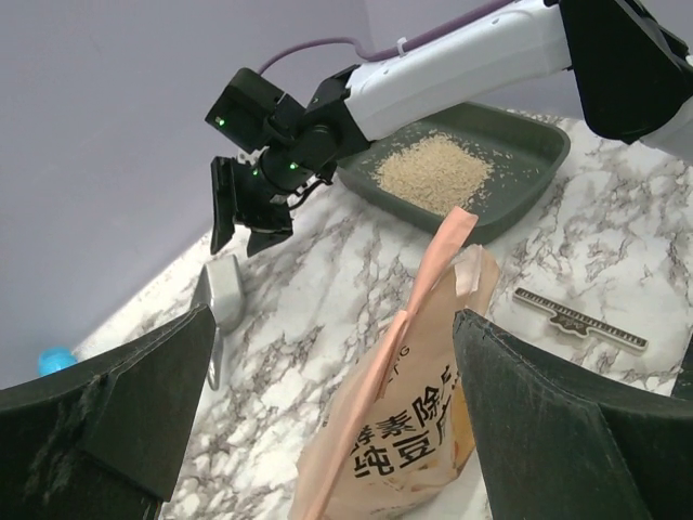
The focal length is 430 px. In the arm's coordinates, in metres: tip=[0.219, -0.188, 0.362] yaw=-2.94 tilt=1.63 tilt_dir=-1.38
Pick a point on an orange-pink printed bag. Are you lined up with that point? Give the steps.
Orange-pink printed bag: pixel (417, 433)
Where the gripper would land if it went straight down: (369, 399)
Error right in the picture ≈ 0.012 m
Error up in the picture ≈ 0.021 m (as if seen from straight overhead; perspective puts the point's pixel below the landing spot)
Picture right, in the arm's axes = (cos(yaw), sin(yaw)) = (cos(-2.94), sin(-2.94)) = (-0.980, -0.200)
Picture up, in the arm's axes = (-sin(yaw), cos(yaw)) = (0.200, -0.980)
Move = error right · picture right + error up · picture up = 0.012 · (-0.980, -0.200) + 0.021 · (0.200, -0.980) = (-0.008, -0.023) m
Target = tip + move = (0.219, -0.188) + (-0.008, -0.023) = (0.211, -0.211) m
Length of the move = √((-0.008)² + (-0.023)²) = 0.024 m
Lined up (within 0.02 m)? 0.024 ≥ 0.02, so no
